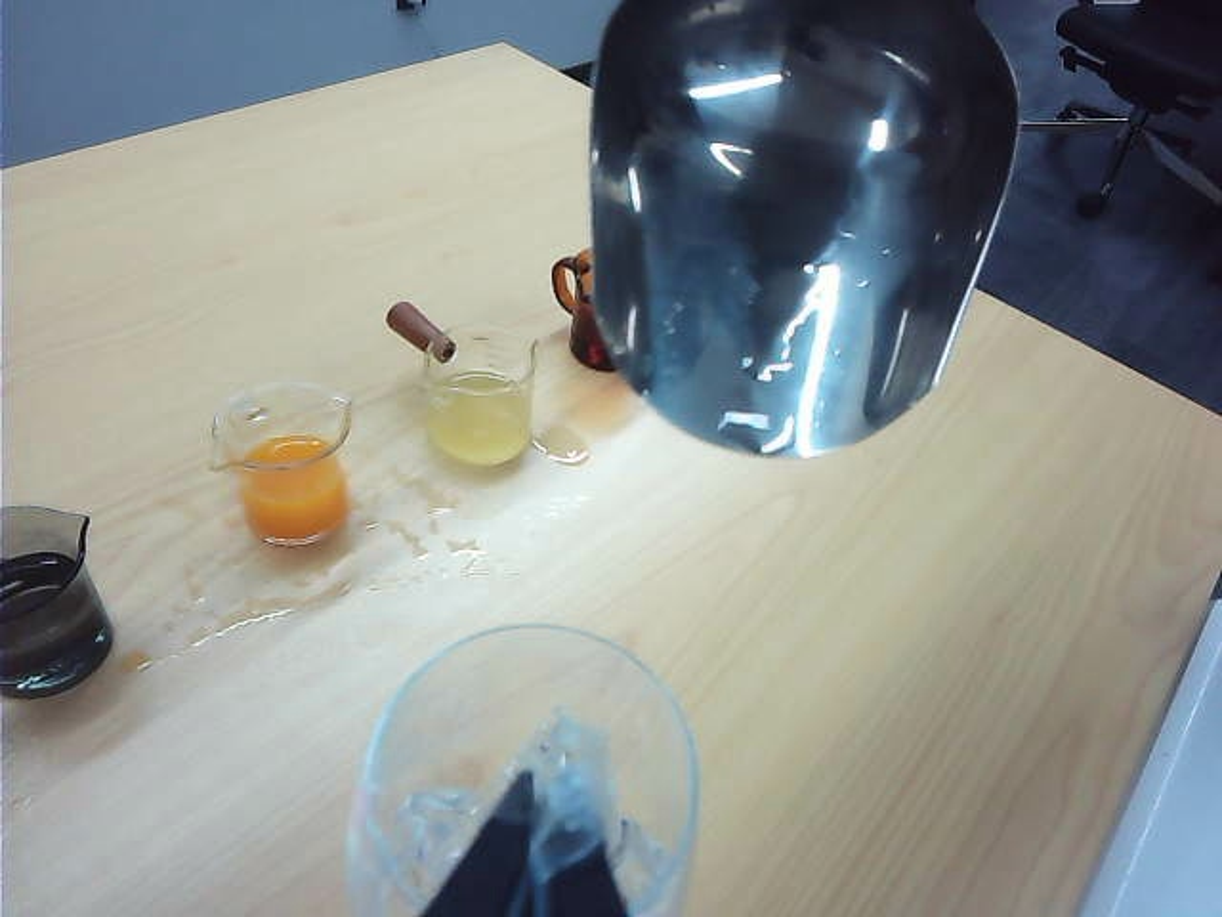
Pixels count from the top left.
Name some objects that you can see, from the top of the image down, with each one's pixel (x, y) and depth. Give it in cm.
black office chair: [1159, 56]; 228.5 cm
metal ice scoop: [749, 155]; 25.6 cm
brown glass mug: [573, 276]; 56.6 cm
glass cup with yellow liquid: [480, 398]; 47.5 cm
glass cup with orange liquid: [281, 442]; 43.7 cm
glass cup with dark liquid: [56, 631]; 35.1 cm
clear drinking glass: [447, 746]; 37.6 cm
ice cube: [434, 830]; 35.0 cm
ice cube: [638, 862]; 35.1 cm

